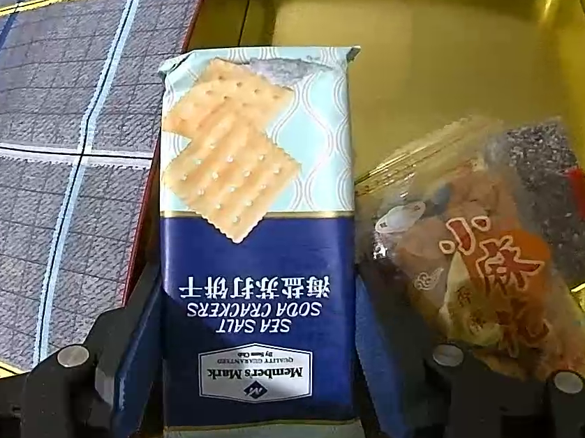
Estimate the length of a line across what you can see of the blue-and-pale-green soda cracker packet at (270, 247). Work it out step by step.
Physical size ≈ 5.0 cm
Endpoints: (162, 249), (353, 246)
Apparent size = √((353 - 162)² + (249 - 246)²) = 191 px
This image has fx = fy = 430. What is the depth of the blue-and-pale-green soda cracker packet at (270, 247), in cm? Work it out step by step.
Distance from the camera = focal length × physical size / apparent size = 430 × 5.0 / 191 = 11.3 cm
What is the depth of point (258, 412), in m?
0.101
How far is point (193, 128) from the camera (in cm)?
11.5
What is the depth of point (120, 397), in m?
0.070
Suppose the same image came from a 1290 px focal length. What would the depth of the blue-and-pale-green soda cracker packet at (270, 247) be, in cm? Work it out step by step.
Distance from the camera = focal length × physical size / apparent size = 1290 × 5.0 / 191 = 33.8 cm
